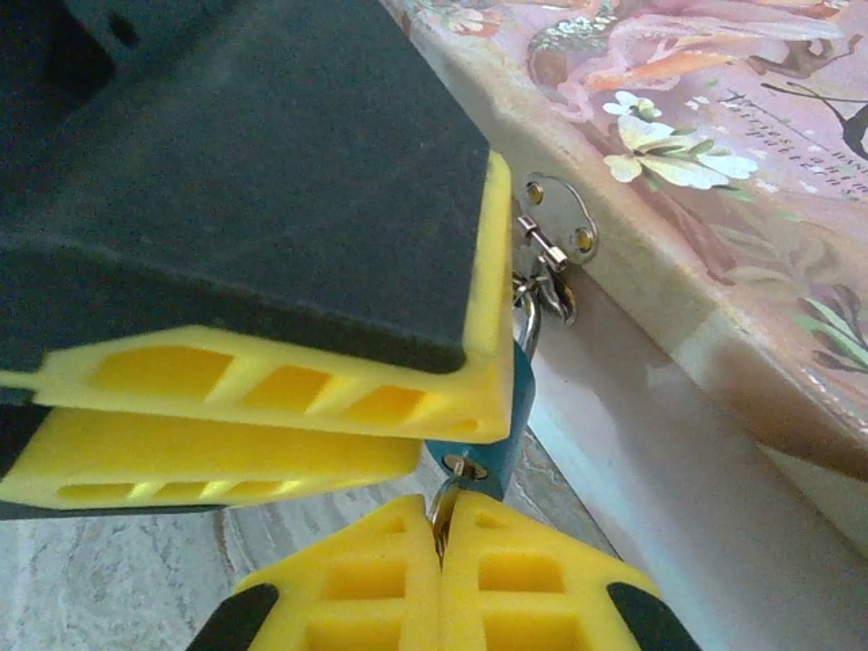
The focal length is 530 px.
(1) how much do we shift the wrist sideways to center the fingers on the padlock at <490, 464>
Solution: 0.8 centimetres right
